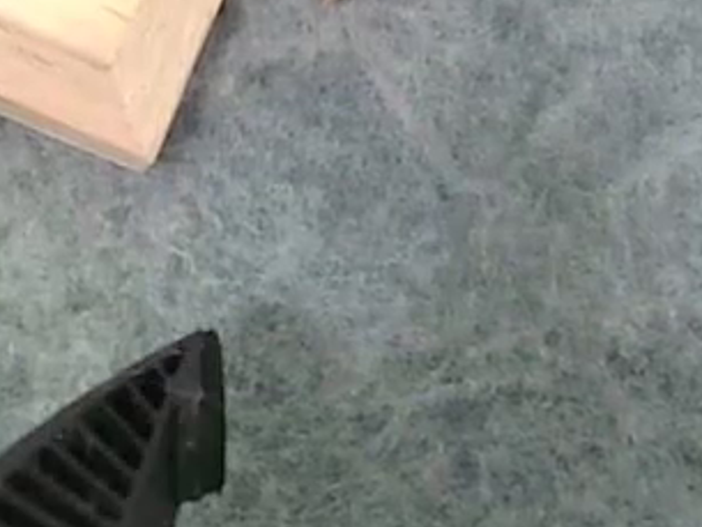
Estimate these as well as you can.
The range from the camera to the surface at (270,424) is 159 mm.
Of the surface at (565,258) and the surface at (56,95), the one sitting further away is the surface at (565,258).
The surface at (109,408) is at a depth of 112 mm.
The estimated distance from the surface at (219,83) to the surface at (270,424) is 53 mm.
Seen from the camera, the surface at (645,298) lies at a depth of 184 mm.
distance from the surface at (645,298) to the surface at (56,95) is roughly 105 mm
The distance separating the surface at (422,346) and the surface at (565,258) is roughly 30 mm.
